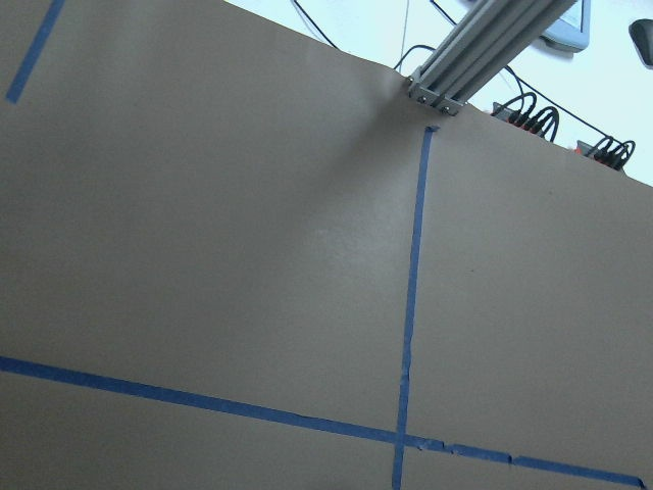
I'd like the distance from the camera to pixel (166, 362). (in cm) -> About 38.8cm
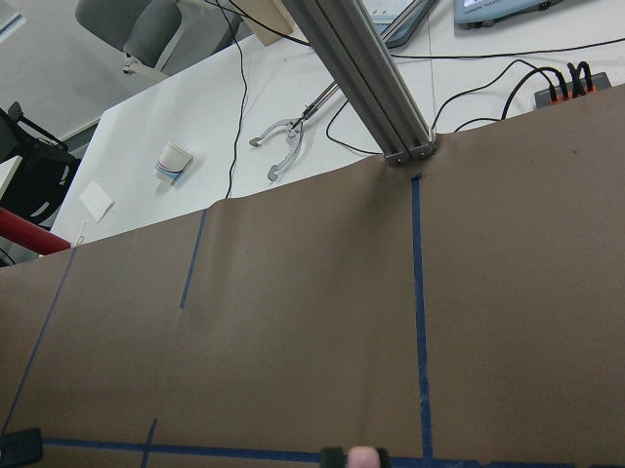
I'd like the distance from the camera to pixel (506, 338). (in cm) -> About 45.0cm
